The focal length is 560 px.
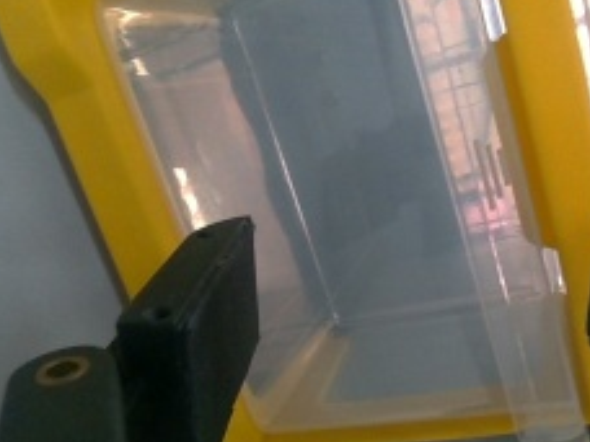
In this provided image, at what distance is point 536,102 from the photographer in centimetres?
9.9

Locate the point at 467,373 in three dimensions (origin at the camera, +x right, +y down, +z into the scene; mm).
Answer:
(40, 36, 127)

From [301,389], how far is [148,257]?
0.165ft

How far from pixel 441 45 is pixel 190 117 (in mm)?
61

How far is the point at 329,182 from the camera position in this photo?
0.132 metres

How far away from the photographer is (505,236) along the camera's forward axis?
110 mm

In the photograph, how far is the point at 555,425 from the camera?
0.111m

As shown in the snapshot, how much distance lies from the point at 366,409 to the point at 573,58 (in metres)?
0.093

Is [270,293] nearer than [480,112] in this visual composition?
No

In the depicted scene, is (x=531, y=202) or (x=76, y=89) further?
(x=76, y=89)

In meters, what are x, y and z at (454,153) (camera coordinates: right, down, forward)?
(0.033, -0.014, 0.113)

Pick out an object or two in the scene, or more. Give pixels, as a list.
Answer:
- clear drawer [368,210]

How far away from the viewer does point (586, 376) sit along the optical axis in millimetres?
110

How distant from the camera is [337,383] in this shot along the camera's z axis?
0.141 meters

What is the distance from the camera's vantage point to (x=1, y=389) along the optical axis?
120 mm

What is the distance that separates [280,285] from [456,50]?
0.229 feet

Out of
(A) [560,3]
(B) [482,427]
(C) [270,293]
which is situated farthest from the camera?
(C) [270,293]

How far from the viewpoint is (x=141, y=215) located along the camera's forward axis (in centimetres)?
13.4
